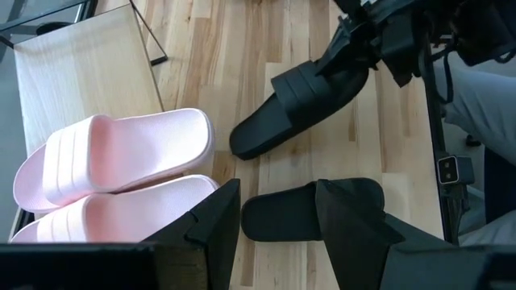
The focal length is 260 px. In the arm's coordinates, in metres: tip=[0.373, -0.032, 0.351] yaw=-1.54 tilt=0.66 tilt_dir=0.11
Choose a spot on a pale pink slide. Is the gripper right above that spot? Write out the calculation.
Pale pink slide: at (105, 155)
Spot straight below the gripper: (280, 221)
Offset right in the picture ≈ -0.217 m
Offset up in the picture ≈ 0.074 m
Picture right, in the arm's axes = (cos(yaw), sin(yaw)) = (cos(-1.54), sin(-1.54)) = (0.031, -1.000)
Picture up, in the arm's axes = (-sin(yaw), cos(yaw)) = (1.000, 0.031)
Move = offset right × picture right + offset up × picture up = -0.217 × (0.031, -1.000) + 0.074 × (1.000, 0.031) = (0.067, 0.219) m
Target = tip + move = (0.373, -0.032) + (0.067, 0.219) = (0.440, 0.187) m
Distance to move = √(0.067² + 0.219²) = 0.229 m
Lined up (within 0.02 m)? 0.229 ≥ 0.02, so no
